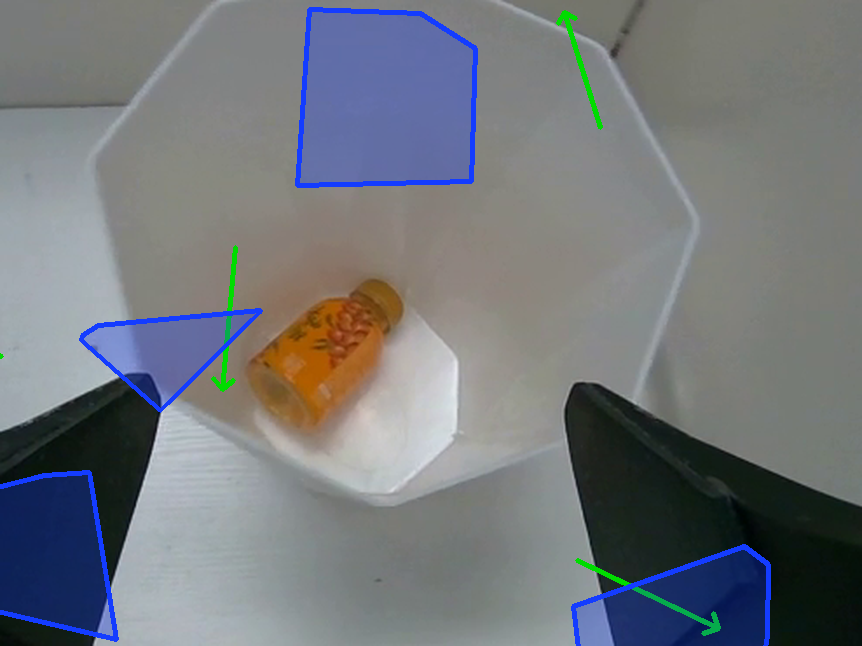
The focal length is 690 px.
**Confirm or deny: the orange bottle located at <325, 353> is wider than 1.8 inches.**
yes

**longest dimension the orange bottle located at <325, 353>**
roughly 4.9 inches

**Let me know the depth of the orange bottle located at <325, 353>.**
roughly 17.2 inches

